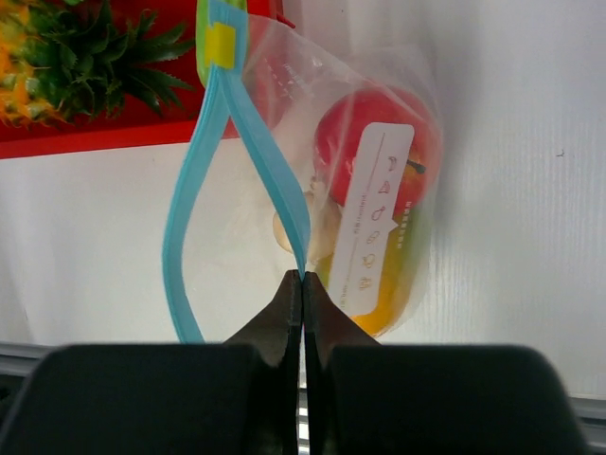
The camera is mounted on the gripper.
Estimate the camera's range to the tomato at pixel column 340, row 137.
Answer: The tomato at pixel column 340, row 137 sits about 21.9 centimetres away.
What distance separates the gaping zip-top bag at pixel column 417, row 105 from the camera?
Answer: About 24.8 centimetres from the camera.
Guess how far the surface at column 61, row 259 is from the lens.
Answer: 42.0 centimetres from the camera.
The tomato at pixel column 340, row 137 and the gaping zip-top bag at pixel column 417, row 105: distance?
Answer: 6.8 centimetres
How far is the surface at column 159, row 63 from where the picture was taken?
Answer: I'd say 28.3 centimetres.
Which of the surface at column 178, row 52 and the surface at column 365, row 114 is the camera farther from?
Answer: the surface at column 178, row 52
Taking 10 centimetres as the threshold, is the surface at column 360, row 206 beyond it from the camera? (yes/no)
Answer: Yes.
How far is the surface at column 178, row 52 from the surface at column 159, row 63?
Answer: It's about 2.0 centimetres.
